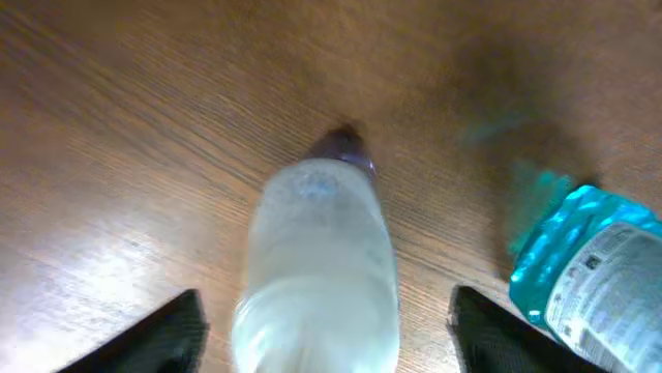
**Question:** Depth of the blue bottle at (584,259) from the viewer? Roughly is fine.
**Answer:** approximately 15 cm

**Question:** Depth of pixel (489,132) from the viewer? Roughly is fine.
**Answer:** approximately 18 cm

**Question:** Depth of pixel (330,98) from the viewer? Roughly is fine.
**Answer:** approximately 19 cm

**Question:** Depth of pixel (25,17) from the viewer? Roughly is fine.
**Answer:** approximately 20 cm

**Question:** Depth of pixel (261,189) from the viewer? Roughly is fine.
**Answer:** approximately 20 cm

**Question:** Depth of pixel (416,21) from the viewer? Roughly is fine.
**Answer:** approximately 18 cm

